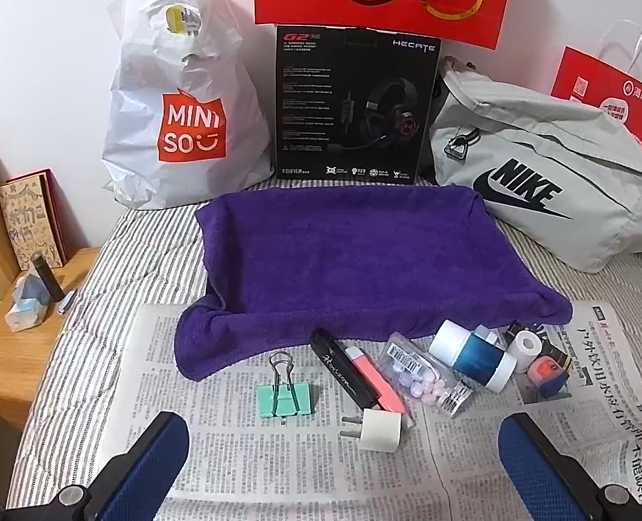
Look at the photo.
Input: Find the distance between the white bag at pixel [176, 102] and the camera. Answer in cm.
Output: ~39.5cm
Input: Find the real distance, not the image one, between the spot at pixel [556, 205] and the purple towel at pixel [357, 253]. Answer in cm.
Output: ~27.1cm
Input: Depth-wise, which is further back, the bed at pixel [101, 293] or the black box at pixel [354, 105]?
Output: The black box
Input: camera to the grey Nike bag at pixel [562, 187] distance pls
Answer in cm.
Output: ~39.8cm
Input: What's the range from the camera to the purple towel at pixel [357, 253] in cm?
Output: ~42.2cm
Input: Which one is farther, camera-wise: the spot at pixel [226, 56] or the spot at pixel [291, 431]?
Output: The spot at pixel [226, 56]
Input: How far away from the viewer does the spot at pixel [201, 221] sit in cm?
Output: ~43.3cm
